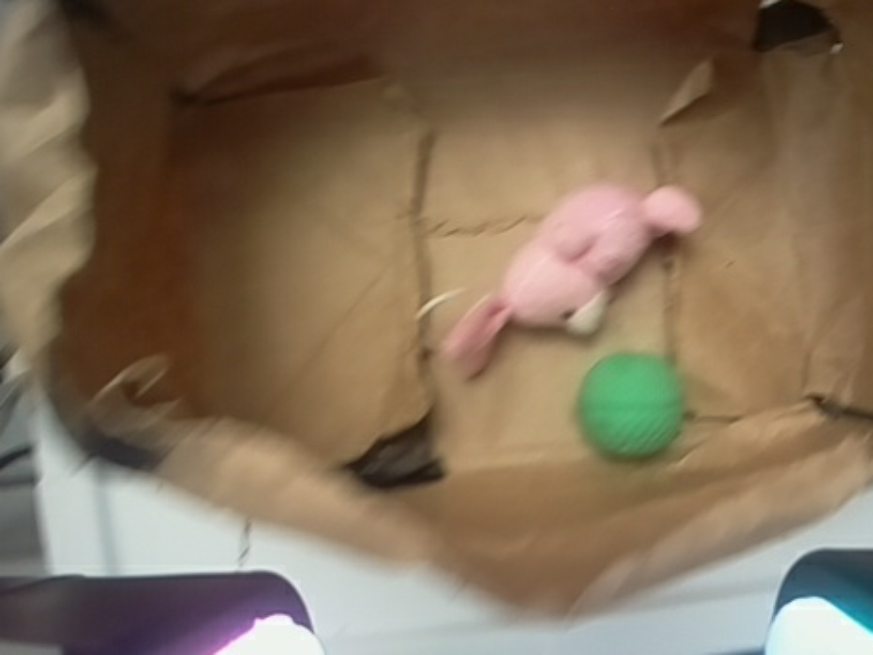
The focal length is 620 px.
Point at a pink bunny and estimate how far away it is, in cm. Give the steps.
Location: (599, 229)
Edges: (531, 239), (604, 310)
Size in pixels = √((604 − 531)² + (310 − 239)²) = 102 px
Physical size ≈ 3.8 cm
Depth = focal length × physical size / size in pixels = 620 × 3.8 / 102 = 23.1 cm
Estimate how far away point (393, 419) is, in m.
0.246
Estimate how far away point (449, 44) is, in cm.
24.9
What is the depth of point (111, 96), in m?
0.186
